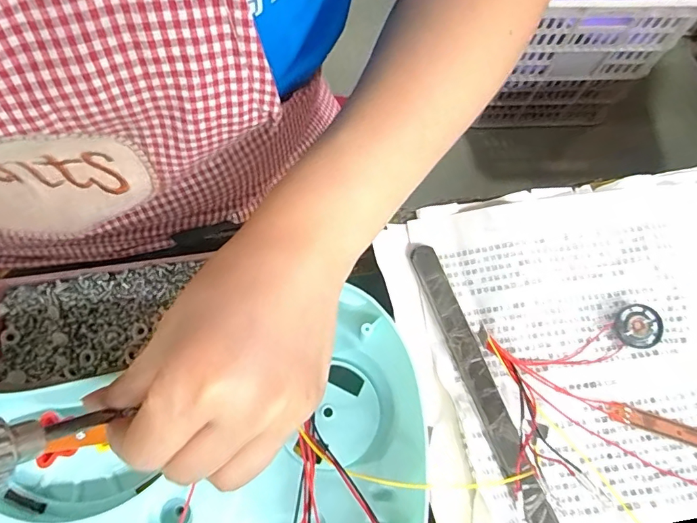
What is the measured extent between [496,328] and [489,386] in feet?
0.13

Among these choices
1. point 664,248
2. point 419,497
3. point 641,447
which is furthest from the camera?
point 664,248

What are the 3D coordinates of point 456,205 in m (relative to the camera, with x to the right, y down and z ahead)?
(0.078, -0.040, 0.324)

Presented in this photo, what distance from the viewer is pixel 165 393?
148 mm

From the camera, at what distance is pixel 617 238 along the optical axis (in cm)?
30.9

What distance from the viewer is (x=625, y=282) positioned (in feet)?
0.99

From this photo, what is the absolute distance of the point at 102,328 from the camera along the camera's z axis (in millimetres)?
283

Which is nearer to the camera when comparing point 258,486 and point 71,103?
point 71,103

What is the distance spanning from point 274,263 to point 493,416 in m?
0.18

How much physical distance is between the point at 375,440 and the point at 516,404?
10.7 centimetres

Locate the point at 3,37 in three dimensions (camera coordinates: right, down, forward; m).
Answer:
(-0.100, -0.065, 0.132)

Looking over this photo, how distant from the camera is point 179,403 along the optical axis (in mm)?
146

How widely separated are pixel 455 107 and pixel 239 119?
10.4cm

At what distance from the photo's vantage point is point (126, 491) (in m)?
0.24

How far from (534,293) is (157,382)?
0.24m

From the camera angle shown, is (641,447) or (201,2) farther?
(641,447)

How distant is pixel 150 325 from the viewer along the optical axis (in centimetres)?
27.8

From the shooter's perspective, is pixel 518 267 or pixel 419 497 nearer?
pixel 419 497

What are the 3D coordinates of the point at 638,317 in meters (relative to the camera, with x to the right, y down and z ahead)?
(0.185, 0.036, 0.289)

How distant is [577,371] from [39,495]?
1.023 feet

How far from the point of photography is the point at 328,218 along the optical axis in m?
0.19

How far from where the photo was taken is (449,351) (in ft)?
0.96

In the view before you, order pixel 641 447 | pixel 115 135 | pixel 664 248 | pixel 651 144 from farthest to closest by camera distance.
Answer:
pixel 651 144 > pixel 664 248 > pixel 641 447 > pixel 115 135
